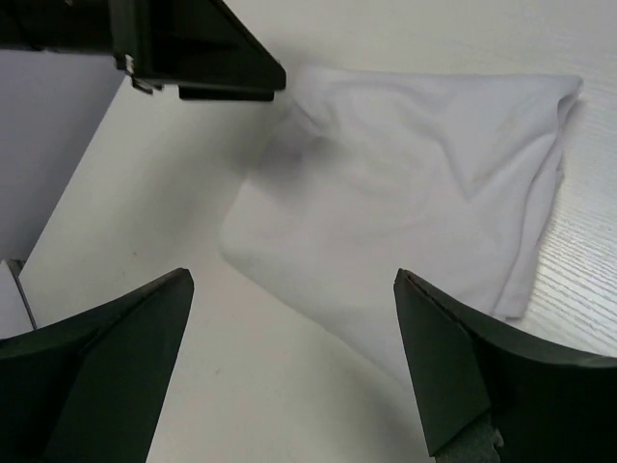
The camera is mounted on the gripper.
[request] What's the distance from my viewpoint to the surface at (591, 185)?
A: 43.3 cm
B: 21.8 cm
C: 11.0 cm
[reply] B: 21.8 cm
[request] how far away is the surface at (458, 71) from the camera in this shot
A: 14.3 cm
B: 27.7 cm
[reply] B: 27.7 cm
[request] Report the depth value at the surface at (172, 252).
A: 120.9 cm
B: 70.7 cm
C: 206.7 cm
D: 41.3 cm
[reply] D: 41.3 cm
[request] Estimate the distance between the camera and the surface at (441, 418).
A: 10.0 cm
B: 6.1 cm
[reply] A: 10.0 cm
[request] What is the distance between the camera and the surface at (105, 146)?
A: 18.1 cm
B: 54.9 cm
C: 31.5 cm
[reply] B: 54.9 cm
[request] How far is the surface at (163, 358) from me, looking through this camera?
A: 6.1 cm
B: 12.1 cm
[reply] B: 12.1 cm
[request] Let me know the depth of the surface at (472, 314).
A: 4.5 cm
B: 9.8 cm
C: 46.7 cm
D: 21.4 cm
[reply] B: 9.8 cm
